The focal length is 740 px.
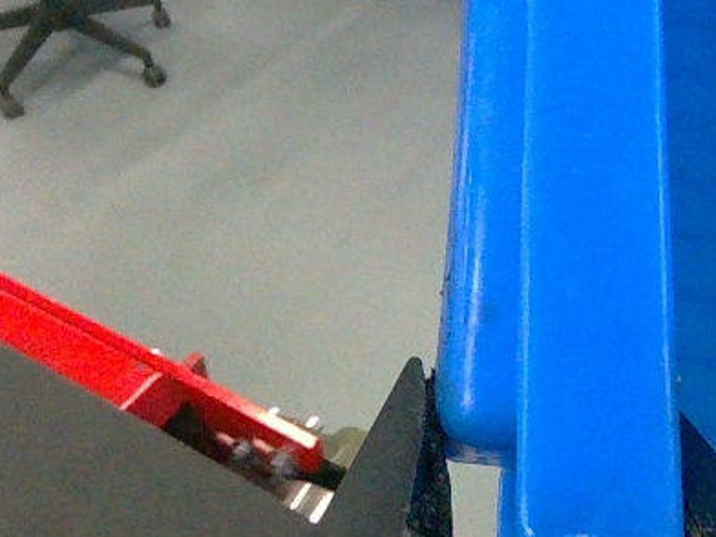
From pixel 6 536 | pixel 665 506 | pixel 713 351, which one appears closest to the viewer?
pixel 665 506

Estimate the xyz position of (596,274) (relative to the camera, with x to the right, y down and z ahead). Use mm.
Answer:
(23, 1, 70)

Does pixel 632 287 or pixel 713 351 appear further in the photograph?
pixel 713 351

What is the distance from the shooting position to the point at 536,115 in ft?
0.25

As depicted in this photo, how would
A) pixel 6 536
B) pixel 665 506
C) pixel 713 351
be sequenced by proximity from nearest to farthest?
pixel 665 506 → pixel 713 351 → pixel 6 536

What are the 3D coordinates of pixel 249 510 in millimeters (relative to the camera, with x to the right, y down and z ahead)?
(-56, 128, 410)

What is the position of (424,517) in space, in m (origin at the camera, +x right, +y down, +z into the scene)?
(0.008, 0.028, 0.084)

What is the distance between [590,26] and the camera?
77mm

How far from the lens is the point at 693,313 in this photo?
0.776 feet

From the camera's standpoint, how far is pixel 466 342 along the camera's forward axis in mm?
78

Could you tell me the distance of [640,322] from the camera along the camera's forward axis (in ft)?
0.22

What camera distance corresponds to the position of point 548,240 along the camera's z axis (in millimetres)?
72

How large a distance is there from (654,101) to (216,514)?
0.38m

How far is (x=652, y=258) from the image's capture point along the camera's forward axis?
69 mm

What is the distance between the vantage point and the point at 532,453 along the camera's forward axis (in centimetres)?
6.6

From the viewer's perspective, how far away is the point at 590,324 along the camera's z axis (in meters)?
0.07

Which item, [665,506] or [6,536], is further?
[6,536]

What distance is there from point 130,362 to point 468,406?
451 millimetres

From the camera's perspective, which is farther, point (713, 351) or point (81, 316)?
point (81, 316)

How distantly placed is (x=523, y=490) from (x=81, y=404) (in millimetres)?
431

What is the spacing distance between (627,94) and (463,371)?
3.4 centimetres

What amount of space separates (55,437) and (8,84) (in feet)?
5.97
